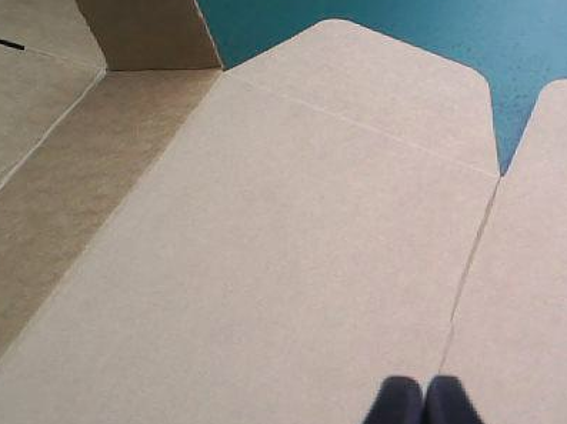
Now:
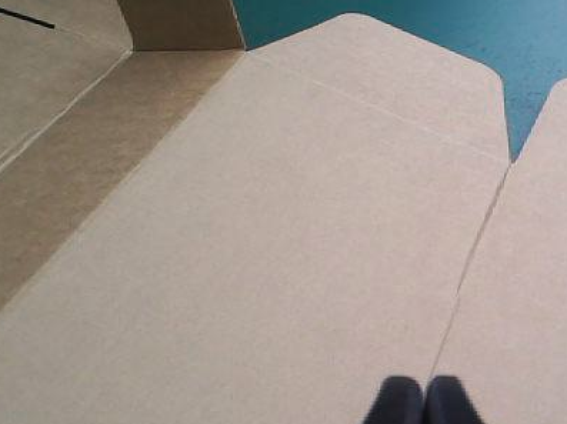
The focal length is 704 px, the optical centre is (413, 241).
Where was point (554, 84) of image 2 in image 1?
[542, 88]
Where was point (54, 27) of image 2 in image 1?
[24, 48]
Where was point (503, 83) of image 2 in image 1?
[490, 87]
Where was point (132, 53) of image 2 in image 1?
[106, 74]
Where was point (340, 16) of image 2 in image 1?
[318, 23]
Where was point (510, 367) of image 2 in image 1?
[507, 396]
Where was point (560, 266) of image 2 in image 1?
[554, 285]
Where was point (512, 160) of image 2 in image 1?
[501, 173]
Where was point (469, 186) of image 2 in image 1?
[459, 202]
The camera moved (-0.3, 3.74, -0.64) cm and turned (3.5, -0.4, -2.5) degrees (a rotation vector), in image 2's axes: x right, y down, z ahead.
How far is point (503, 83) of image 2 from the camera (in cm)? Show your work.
Same point in image 1: (490, 87)
Lens distortion: small
Corrected for the turn = (490, 87) rotated by (-3.5, 0.4, 2.5) degrees = (500, 135)
Parallax in y = 135 - 83 = 52 px
Pixels from centre = 135 - 241 = -106 px
Depth = (focal length * move down - pixels from centre * move ahead) / parallax = (704 * 3.74 - (-106) * (-0.64)) / 52 = (2632.96 - 67.84) / 52 = 2565.12 / 52 = 49.3 cm
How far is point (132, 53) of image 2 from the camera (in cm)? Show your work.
Same point in image 1: (106, 74)
Lens distortion: small
Corrected for the turn = (106, 74) rotated by (-3.5, 0.4, 2.5) degrees = (122, 106)
Parallax in y = 106 - 53 = 53 px
Pixels from centre = 106 - 241 = -135 px
Depth = (focal length * move down - pixels from centre * move ahead) / parallax = (704 * 3.74 - (-135) * (-0.64)) / 53 = (2632.96 - 86.4) / 53 = 2546.56 / 53 = 48.0 cm
